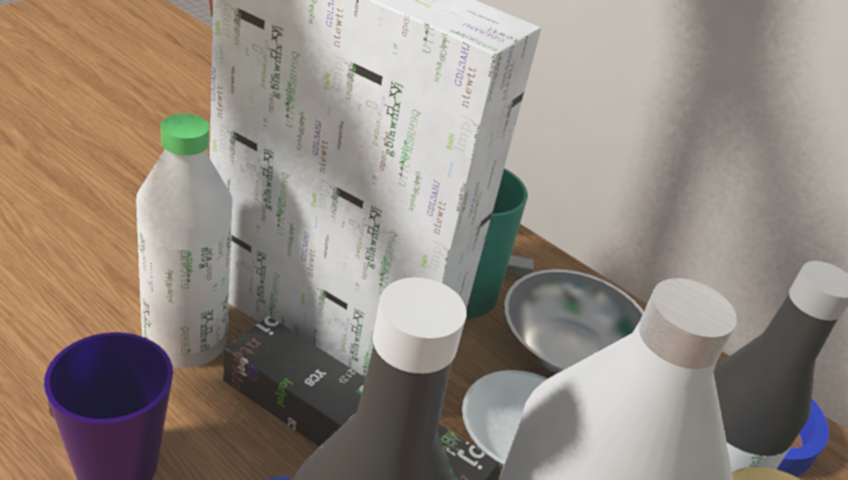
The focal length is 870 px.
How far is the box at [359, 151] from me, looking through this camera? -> 21.8 in.
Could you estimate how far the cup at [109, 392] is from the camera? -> 22.4 in.
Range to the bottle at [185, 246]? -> 22.8 in.
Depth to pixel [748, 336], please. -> 45.7 in.
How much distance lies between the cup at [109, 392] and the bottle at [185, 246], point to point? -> 4.2 in.
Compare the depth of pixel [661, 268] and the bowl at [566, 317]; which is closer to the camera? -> The bowl at [566, 317].
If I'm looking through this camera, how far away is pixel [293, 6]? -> 20.9 in.
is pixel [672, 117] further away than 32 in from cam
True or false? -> True.
